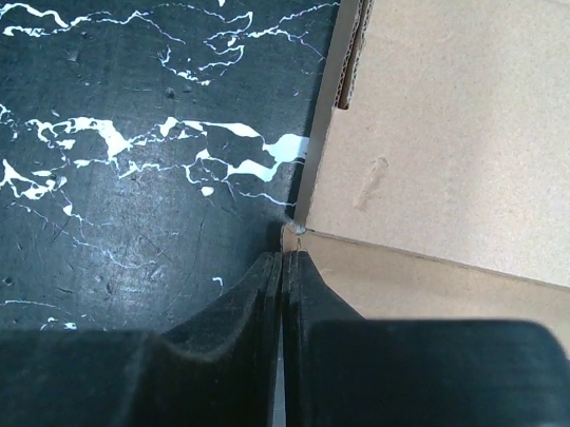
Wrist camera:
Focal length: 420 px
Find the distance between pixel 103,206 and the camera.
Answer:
About 15.9 cm
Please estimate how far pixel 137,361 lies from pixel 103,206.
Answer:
About 13.4 cm
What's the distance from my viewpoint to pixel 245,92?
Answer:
About 16.1 cm
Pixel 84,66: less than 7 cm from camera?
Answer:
No
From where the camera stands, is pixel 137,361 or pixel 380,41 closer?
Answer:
Pixel 137,361
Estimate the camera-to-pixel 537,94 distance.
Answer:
About 14.4 cm
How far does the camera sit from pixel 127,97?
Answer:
About 15.7 cm
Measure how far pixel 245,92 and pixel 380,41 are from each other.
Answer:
About 5.4 cm
